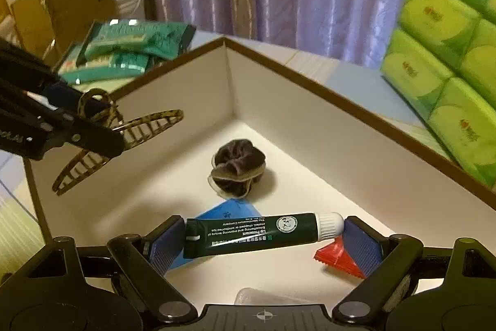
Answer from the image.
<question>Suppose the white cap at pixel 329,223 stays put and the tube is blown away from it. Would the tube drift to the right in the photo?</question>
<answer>No</answer>
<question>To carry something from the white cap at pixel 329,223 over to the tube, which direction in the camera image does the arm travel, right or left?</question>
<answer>Left</answer>
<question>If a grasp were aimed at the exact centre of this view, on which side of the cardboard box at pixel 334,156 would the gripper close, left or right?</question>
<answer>Left</answer>
